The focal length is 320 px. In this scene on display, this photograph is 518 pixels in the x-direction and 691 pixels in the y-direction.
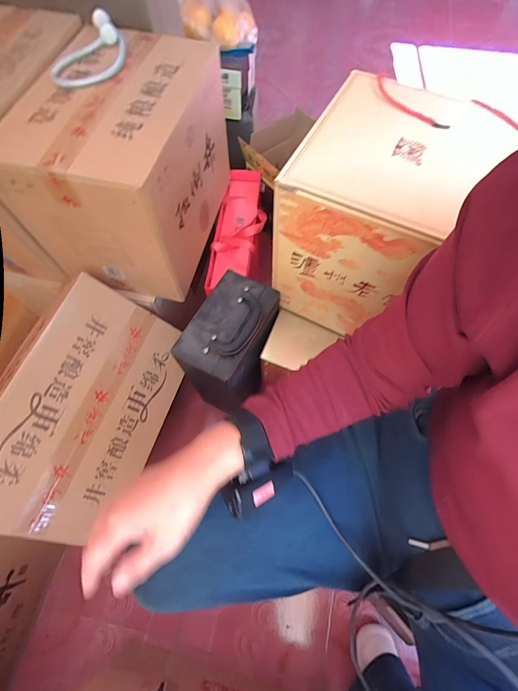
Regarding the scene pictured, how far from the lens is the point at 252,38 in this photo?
0.887 m

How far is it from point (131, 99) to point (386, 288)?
1.689 feet

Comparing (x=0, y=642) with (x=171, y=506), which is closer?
(x=171, y=506)

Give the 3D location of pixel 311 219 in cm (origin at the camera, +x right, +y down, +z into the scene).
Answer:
(7.0, -16.7, 42.7)

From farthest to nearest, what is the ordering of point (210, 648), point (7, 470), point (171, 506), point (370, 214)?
point (210, 648) → point (7, 470) → point (370, 214) → point (171, 506)

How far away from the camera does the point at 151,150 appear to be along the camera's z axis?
474 millimetres

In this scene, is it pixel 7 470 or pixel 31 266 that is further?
pixel 31 266

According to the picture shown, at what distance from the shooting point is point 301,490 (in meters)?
0.378

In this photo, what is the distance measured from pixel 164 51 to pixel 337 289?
527mm

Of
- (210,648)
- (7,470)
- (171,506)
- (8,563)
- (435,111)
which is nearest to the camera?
(171,506)

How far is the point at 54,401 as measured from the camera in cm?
56.0

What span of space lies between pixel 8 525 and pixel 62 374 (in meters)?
0.242

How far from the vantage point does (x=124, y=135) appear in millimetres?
493

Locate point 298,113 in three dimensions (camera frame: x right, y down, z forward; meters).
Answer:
(0.103, -0.599, 0.836)

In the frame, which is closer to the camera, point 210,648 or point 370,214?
point 370,214

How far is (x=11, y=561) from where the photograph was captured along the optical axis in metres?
0.599

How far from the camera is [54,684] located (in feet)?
2.204

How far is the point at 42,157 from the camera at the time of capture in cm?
48.8

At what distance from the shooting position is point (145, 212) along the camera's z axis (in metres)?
0.486

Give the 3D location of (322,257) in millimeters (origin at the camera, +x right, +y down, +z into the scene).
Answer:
(95, -131, 480)

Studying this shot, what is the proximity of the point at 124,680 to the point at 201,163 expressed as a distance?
967 mm

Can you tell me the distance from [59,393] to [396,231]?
585 millimetres

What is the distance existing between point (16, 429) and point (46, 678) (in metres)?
0.577
